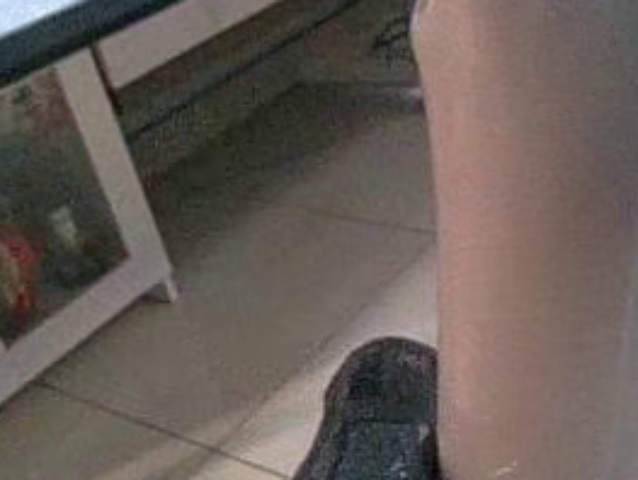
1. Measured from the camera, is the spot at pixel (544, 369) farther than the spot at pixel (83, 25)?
No.
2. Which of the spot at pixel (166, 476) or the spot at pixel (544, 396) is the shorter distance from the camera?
The spot at pixel (544, 396).
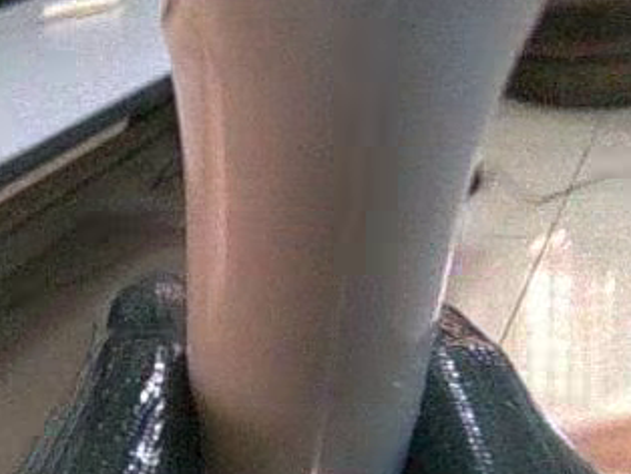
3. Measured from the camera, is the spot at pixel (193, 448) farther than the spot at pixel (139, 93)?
No.
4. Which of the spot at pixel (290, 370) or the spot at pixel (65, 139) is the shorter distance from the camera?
The spot at pixel (290, 370).
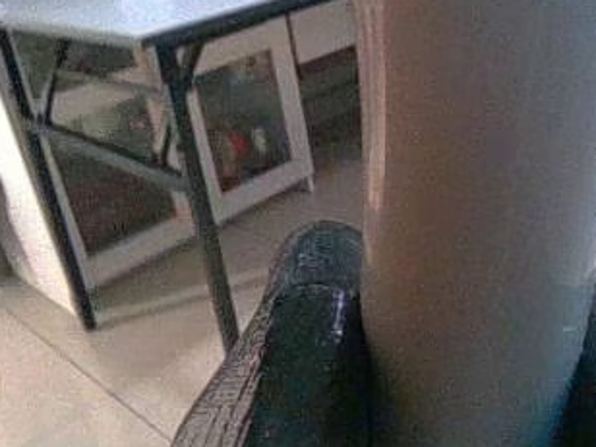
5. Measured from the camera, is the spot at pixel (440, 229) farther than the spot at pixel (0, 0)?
No.
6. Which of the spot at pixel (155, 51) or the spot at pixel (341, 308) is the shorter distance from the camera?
The spot at pixel (341, 308).
